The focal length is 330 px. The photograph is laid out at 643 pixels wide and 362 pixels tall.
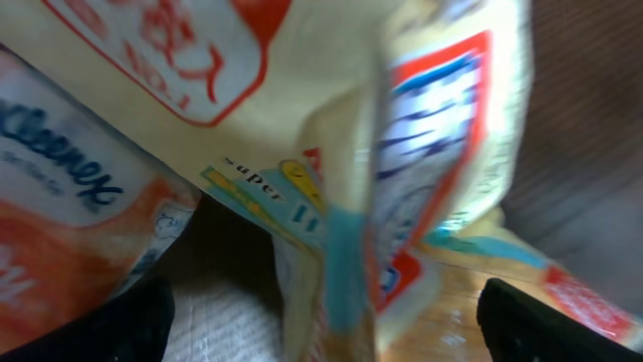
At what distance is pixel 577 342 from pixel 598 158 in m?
0.146

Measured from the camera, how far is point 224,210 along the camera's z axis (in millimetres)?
111

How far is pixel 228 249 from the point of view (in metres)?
0.112

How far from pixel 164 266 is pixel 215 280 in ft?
0.055

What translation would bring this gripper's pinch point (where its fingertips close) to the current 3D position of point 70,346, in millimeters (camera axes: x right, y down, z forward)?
(-46, -3, -36)

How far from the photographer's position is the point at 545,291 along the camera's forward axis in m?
0.107

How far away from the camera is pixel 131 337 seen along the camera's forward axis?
0.076 m

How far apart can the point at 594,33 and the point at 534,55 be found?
0.136ft

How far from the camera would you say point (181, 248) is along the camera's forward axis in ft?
0.352

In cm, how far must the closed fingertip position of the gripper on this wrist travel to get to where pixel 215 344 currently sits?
4.6

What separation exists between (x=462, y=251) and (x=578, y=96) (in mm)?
114

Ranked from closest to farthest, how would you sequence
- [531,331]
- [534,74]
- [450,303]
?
1. [531,331]
2. [450,303]
3. [534,74]

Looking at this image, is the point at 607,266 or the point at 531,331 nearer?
the point at 531,331

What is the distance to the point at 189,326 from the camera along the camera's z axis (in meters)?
0.108

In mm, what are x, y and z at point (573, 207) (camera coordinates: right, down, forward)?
(125, 13, 162)

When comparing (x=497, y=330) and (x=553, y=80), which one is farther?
(x=553, y=80)

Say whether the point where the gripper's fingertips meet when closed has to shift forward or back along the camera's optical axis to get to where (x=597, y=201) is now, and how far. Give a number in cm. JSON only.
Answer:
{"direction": "forward", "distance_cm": 7.2}

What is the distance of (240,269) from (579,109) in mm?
175

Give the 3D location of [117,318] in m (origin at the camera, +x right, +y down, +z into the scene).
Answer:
(-0.046, 0.030, 0.071)

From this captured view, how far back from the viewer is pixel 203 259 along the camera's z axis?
109mm

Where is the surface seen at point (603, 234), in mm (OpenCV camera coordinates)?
(147, 28, 170)

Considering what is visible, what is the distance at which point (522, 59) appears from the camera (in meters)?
0.147

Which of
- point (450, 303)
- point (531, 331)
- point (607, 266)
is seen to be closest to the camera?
point (531, 331)

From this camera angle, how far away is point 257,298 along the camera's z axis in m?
0.115

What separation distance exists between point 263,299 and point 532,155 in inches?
5.32

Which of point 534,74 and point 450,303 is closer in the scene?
point 450,303

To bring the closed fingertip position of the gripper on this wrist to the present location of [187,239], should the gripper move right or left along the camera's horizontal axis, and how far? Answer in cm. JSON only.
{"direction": "left", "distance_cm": 4.4}
